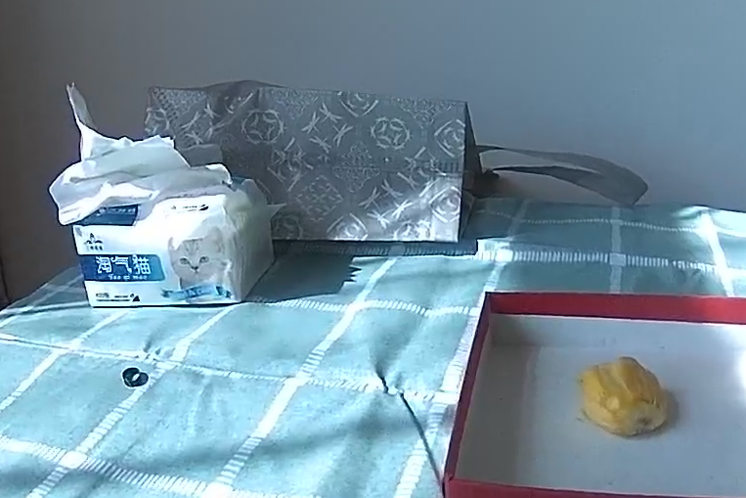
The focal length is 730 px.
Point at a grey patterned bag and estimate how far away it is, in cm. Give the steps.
Position in the image: (359, 167)
Opposite edges: (387, 240), (401, 98)
Size in the image = sqrt((401 - 387)**2 + (240 - 98)**2) = 143 px
Physical size ~ 11.6 cm
Depth = focal length * physical size / size in the image = 730 * 11.6 / 143 = 59.2 cm
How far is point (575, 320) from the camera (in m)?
0.43
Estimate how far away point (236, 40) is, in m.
0.87
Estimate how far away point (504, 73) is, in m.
0.81
